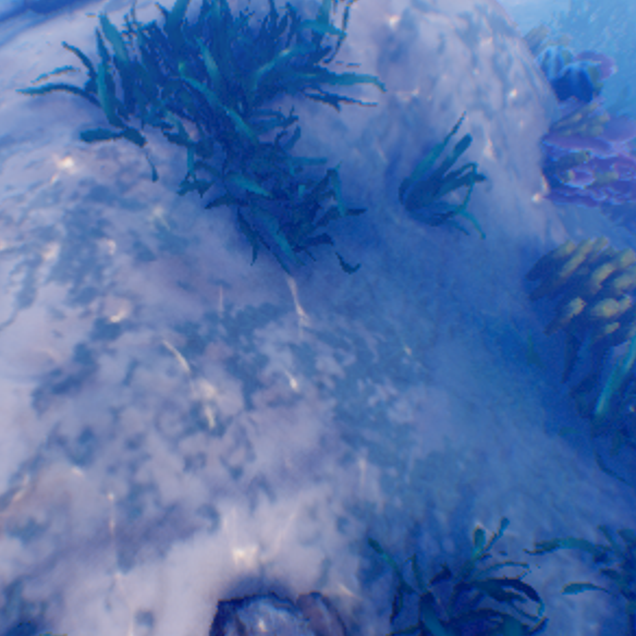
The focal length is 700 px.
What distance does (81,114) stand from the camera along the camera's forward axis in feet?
23.9

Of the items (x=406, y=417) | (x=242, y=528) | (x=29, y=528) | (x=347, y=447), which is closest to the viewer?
(x=29, y=528)

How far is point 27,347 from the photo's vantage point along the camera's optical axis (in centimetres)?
518

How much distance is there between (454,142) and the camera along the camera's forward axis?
323 inches

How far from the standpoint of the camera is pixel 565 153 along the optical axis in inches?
349

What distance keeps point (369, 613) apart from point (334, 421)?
1.50 metres

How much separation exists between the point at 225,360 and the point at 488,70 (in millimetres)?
5305

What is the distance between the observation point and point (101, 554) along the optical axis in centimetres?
461

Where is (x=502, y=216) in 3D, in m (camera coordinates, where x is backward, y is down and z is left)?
(-8.36, -1.16, -2.04)

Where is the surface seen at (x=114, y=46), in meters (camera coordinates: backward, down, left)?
(-6.64, -2.66, 2.02)

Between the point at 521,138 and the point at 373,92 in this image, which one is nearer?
the point at 373,92

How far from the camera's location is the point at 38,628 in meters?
4.37

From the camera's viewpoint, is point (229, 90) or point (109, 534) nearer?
point (109, 534)

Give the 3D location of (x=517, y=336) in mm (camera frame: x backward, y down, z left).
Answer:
(-7598, 196, -2008)

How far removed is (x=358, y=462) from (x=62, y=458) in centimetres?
242

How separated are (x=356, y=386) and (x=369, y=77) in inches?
132

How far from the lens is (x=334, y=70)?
25.6ft

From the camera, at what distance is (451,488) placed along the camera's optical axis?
6.16 meters

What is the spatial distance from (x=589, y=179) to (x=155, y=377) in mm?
6028

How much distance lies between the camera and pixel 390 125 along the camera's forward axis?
8057 millimetres

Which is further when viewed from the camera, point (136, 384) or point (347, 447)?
point (347, 447)

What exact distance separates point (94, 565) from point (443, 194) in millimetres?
4928

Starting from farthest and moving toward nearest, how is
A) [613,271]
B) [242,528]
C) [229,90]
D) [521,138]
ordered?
[521,138] > [613,271] > [229,90] > [242,528]
